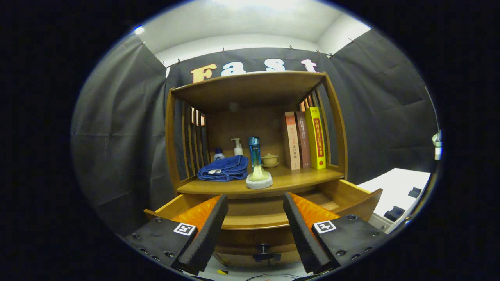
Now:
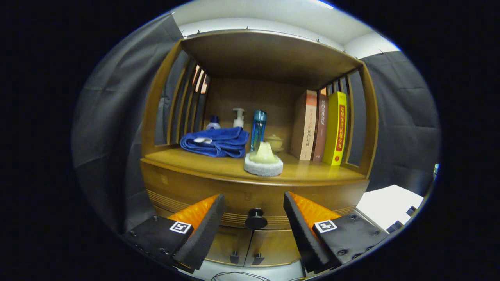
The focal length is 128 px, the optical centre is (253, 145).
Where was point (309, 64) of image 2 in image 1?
[281, 89]
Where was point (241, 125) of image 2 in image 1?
[240, 151]
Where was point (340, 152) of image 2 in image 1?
[322, 157]
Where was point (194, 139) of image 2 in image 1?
[208, 171]
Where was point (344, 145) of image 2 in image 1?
[325, 151]
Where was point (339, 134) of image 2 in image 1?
[318, 143]
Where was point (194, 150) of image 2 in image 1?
[210, 179]
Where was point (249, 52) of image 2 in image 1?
[229, 92]
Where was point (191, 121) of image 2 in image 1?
[200, 156]
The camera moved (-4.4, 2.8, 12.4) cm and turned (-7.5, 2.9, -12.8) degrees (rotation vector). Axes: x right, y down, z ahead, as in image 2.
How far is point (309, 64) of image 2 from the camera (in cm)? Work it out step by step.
Same point in image 1: (281, 89)
Lens distortion: too large to triangulate
Estimated depth ≈ 34.4 cm
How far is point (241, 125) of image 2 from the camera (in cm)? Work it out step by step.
Same point in image 1: (240, 151)
Lens distortion: small
Without the rotation = (240, 151) rotated by (7.5, -2.9, 12.8) degrees = (234, 131)
Shift in x = 234 - 241 = -7 px, too small to triangulate
Estimated depth ≈ 55.1 cm
